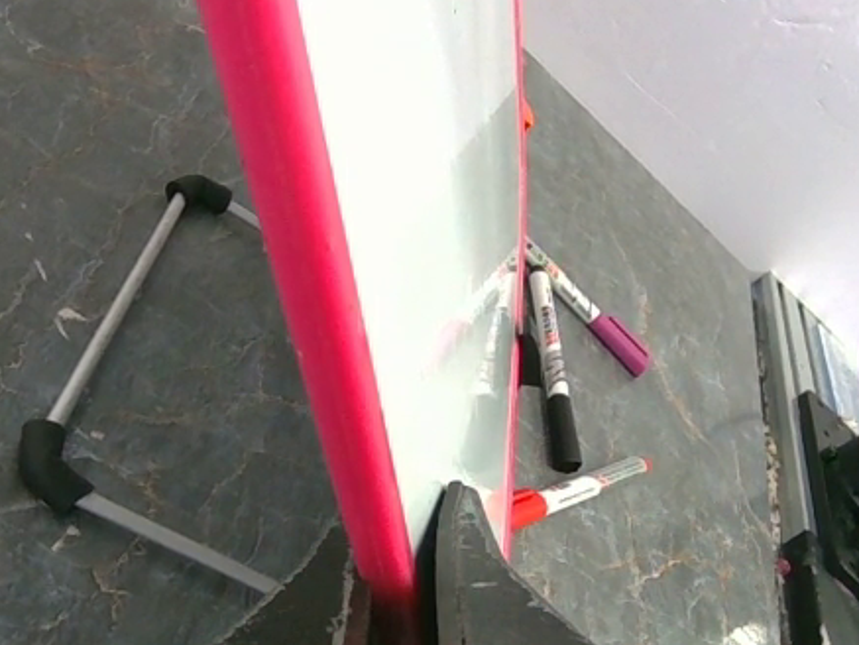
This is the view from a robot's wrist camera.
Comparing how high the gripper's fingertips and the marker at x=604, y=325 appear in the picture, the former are lower.
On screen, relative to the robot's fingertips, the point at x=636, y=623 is lower.
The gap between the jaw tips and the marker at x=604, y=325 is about 35.4 centimetres.
